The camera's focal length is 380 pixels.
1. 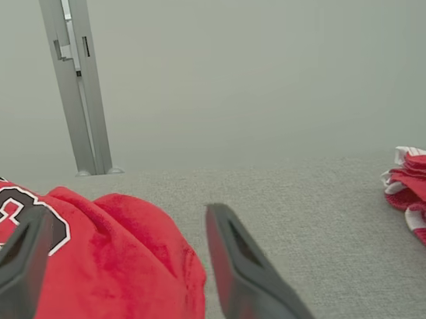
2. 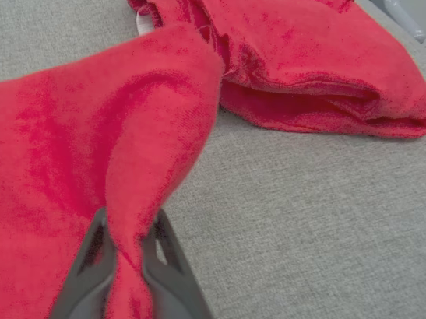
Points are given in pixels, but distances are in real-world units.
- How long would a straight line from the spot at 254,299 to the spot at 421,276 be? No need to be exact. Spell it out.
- eight centimetres
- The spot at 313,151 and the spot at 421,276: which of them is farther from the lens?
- the spot at 313,151
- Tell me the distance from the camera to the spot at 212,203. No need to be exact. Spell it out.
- nineteen centimetres
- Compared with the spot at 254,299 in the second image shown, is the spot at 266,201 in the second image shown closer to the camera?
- no
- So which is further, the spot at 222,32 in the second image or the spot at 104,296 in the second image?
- the spot at 222,32 in the second image
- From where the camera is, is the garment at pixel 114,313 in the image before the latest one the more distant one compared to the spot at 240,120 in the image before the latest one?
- no
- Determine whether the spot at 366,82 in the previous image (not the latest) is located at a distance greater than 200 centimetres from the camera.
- no
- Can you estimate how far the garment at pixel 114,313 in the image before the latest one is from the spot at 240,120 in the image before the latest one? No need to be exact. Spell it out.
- fifty-seven centimetres
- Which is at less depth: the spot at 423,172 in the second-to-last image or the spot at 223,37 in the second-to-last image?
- the spot at 423,172 in the second-to-last image
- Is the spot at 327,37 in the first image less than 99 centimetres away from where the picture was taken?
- yes
